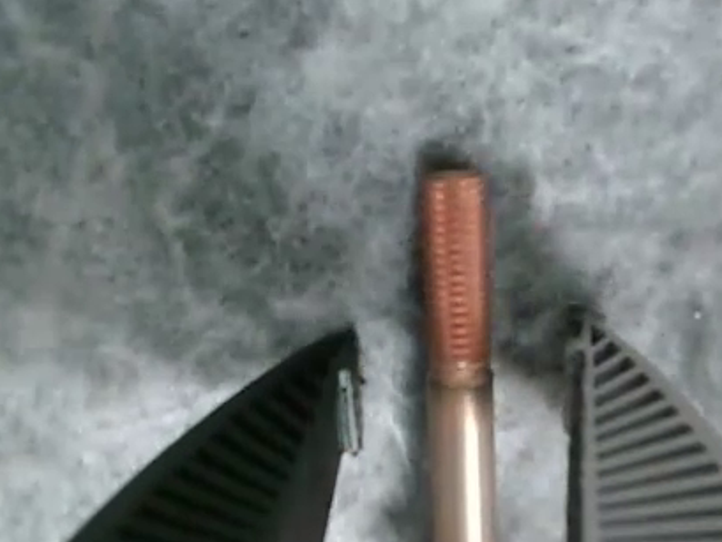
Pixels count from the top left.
* **measured depth of the bolt seen at (456, 394):** 0.11 metres
* **depth of the surface at (203, 470):** 0.10 metres
* **nearer of the surface at (421, 528) and the surface at (615, 9):** The surface at (615, 9)
* **the surface at (403, 22) z distance from camera:** 0.10 metres
* **camera depth of the surface at (461, 458):** 0.11 metres
* **estimated depth of the surface at (108, 76):** 0.10 metres
* **the surface at (710, 156) distance to camera:** 0.10 metres
